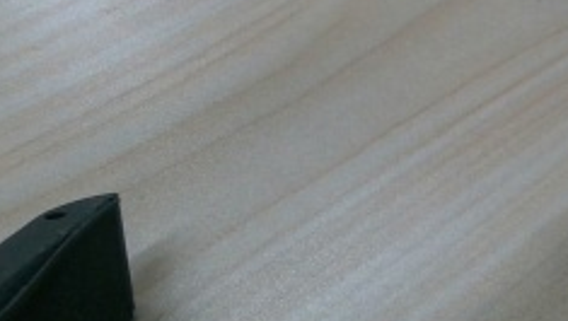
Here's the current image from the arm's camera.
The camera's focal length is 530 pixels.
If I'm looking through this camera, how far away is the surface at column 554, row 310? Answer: The depth is 9.8 cm.
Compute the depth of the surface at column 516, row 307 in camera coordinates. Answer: Depth: 9.9 cm.
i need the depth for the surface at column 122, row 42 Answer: Depth: 13.9 cm.
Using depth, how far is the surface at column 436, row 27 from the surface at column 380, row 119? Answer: Close to 3.3 cm.
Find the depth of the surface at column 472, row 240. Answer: The depth is 10.6 cm.
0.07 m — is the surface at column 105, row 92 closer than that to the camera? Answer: no
